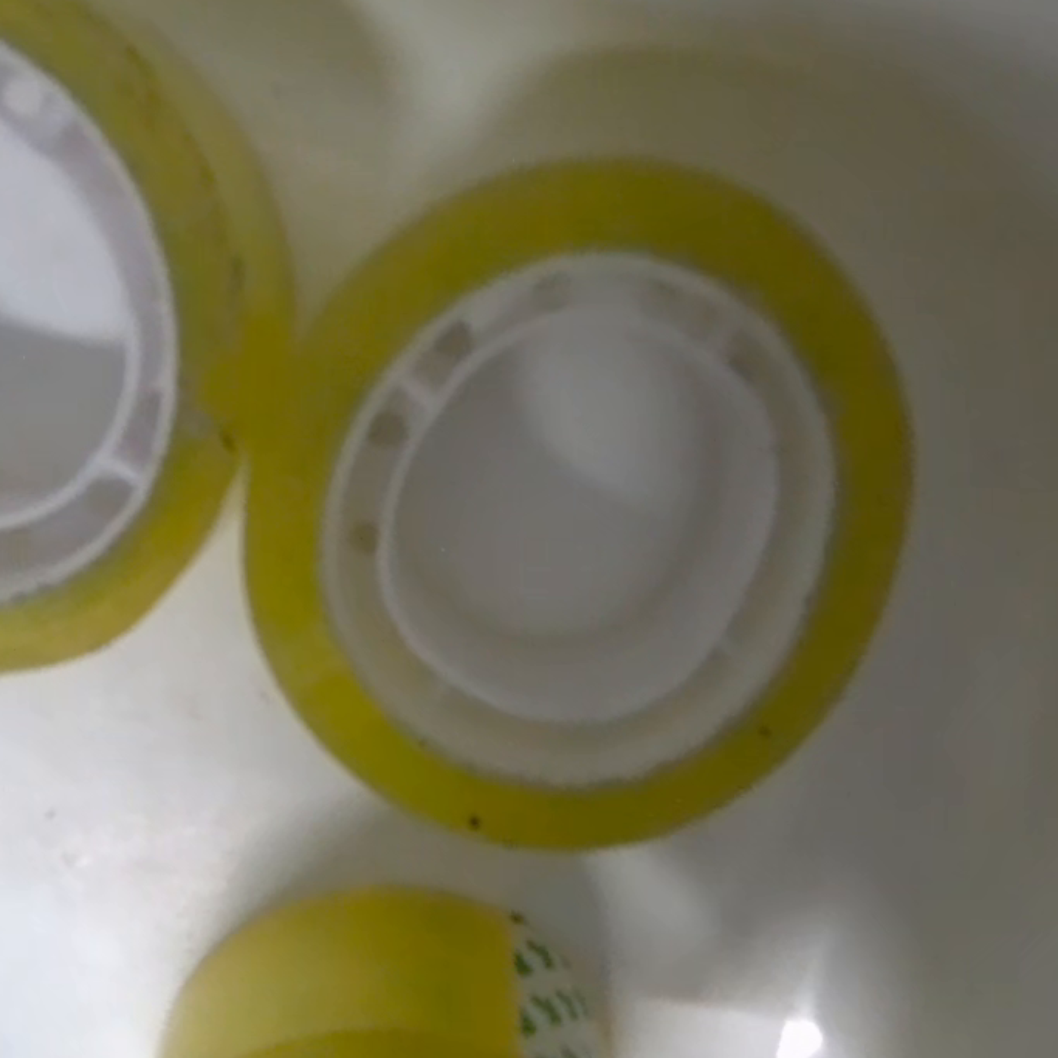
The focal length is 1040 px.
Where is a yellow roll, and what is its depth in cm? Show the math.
Location: (702, 240)
Edge pixels: (452, 828), (710, 175)
Size in pixels = sqrt((710 - 452)**2 + (828 - 175)**2) = 702 px
Real size ~ 4.6 cm
Distance from the camera = focal length * real size / size in pixels = 1040 * 4.6 / 702 = 6.8 cm
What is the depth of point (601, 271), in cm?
6.8
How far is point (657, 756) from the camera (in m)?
0.08
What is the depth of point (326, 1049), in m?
0.08
